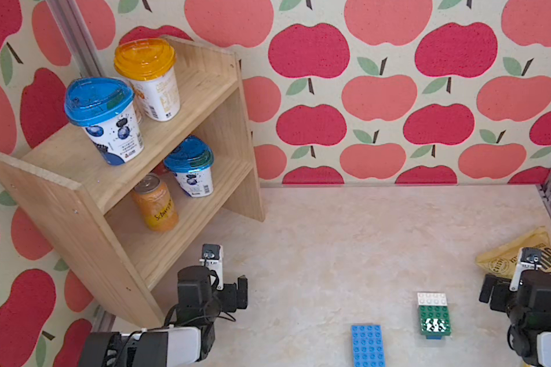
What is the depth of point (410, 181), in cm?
127.0
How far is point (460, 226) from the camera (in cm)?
115.0
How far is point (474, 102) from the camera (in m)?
1.070
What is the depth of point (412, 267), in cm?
107.3
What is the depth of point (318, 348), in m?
0.933
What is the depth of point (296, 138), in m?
1.155
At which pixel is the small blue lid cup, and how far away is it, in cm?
(191, 160), 84.7 cm
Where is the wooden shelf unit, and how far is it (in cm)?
(155, 161), 68.4 cm
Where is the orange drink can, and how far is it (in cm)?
(156, 205), 79.8 cm
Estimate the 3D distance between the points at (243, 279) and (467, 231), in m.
0.613
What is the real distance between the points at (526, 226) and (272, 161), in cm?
72.4
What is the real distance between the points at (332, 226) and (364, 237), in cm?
9.7
